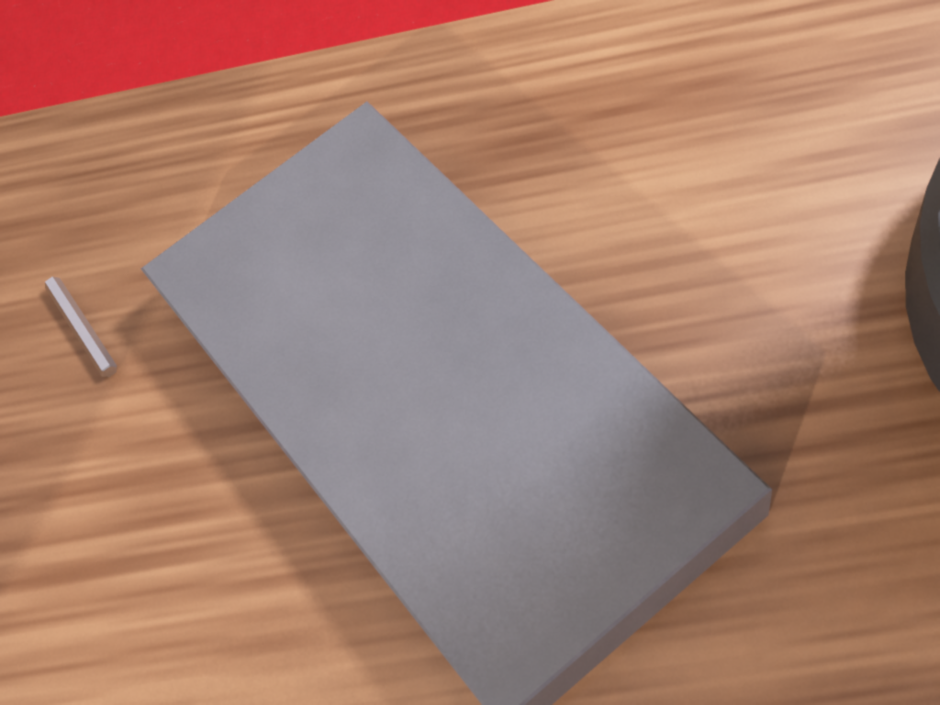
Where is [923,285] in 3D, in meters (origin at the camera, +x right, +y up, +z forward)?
(0.121, 0.018, 0.307)

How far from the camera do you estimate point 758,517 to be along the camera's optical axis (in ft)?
1.009

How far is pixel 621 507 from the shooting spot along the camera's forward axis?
0.984 feet

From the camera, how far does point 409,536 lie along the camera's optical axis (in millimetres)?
307

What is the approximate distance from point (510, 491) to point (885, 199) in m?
0.150

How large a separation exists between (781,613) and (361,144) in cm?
19.2

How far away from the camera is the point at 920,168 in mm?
355

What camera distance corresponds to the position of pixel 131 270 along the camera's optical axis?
392 millimetres

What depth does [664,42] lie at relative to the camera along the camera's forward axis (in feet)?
1.297

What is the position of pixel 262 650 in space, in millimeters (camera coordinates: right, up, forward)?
(-58, -84, 323)

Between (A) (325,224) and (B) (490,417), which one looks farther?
(A) (325,224)

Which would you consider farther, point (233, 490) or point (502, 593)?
point (233, 490)

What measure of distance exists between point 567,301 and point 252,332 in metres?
0.095

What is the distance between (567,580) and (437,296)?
0.309 ft

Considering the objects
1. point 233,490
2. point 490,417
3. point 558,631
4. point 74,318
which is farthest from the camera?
point 74,318

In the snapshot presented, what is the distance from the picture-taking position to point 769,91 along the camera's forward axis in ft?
1.241

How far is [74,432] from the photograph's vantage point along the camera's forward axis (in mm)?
367
